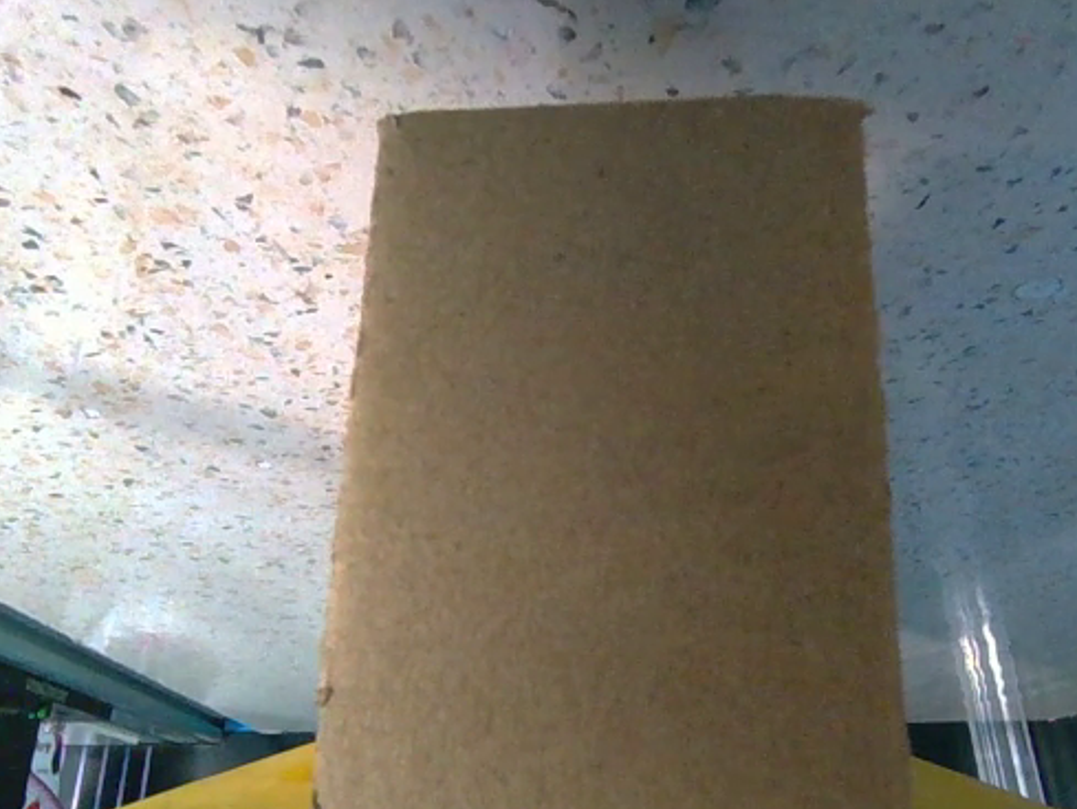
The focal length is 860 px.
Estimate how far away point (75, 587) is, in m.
0.309
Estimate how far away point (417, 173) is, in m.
0.070
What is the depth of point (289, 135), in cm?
11.5
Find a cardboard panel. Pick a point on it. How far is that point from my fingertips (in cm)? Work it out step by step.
Where the fingertips would meet: at (584, 768), depth ≈ 9.3 cm
Cardboard panel: at (617, 521), depth ≈ 6.3 cm
Forward = object depth - fingertip depth = 6.3 - 9.3 = -3.0 cm
Right of the fingertips ≈ 0.2 cm
Down from the fingertips ≈ -2.9 cm
Straight-line distance = √(forward² + right² + down²) = √((-3.0)² + 0.2² + (-2.9)²) = 4.2 cm
